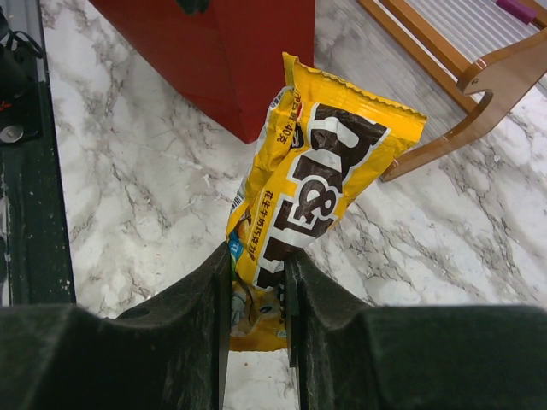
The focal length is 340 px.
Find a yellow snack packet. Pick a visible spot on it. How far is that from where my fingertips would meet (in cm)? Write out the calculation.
Where the fingertips would meet: at (259, 247), depth ≈ 14.9 cm
Yellow snack packet: at (331, 136), depth ≈ 11.0 cm
Forward = object depth − fingertip depth = 11.0 − 14.9 = -3.9 cm
Right of the fingertips ≈ 2.5 cm
Down from the fingertips ≈ -4.1 cm
Total distance = √(forward² + right² + down²) = √((-3.9)² + 2.5² + (-4.1)²) = 6.2 cm
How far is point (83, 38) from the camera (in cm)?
54.7
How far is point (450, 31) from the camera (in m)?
0.34
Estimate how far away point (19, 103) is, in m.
0.47
